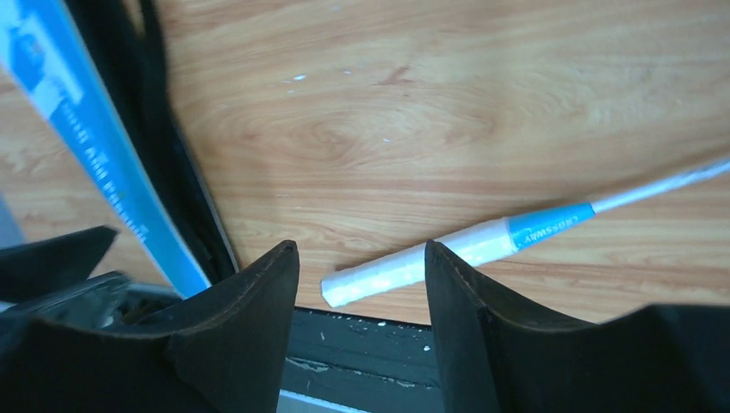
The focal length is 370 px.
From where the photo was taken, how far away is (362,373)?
1.183 feet

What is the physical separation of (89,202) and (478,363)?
1.660ft

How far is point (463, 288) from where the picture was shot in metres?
0.092

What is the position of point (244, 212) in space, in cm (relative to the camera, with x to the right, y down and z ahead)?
(-10.9, 0.8, 34.5)

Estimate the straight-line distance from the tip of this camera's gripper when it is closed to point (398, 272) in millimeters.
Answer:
136

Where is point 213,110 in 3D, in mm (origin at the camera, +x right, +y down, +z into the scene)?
(-125, -80, 313)

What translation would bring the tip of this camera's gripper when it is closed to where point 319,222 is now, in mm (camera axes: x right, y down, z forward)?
(-29, -3, 166)

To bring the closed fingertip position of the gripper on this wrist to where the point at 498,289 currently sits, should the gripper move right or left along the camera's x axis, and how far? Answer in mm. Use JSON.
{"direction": "right", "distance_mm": 41}

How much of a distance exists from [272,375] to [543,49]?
213 millimetres

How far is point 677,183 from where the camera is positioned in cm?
19.4

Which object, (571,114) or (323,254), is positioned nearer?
(571,114)

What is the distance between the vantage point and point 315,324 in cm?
36.5

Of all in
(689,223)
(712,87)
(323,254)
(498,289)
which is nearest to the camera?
(498,289)

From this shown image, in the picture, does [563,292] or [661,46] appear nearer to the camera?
[661,46]

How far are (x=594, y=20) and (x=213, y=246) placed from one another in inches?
13.20

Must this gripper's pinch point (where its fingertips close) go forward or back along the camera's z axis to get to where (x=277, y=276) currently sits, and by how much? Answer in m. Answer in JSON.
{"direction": "back", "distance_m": 0.036}

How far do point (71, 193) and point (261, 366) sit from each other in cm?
48.4

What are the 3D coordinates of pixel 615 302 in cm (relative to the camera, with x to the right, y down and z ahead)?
(17.0, 6.6, 24.5)

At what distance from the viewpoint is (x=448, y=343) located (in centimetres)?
10.4

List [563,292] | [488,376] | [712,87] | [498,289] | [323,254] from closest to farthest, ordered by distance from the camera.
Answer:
[488,376], [498,289], [712,87], [563,292], [323,254]

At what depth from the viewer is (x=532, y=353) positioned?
5.3 cm

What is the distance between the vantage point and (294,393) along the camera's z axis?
418mm

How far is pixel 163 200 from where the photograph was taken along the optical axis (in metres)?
0.319

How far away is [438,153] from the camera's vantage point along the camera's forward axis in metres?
0.253

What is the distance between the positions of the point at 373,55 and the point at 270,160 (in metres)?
0.123

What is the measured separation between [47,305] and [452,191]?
0.254 m

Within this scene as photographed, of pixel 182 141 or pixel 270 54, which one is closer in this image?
pixel 270 54
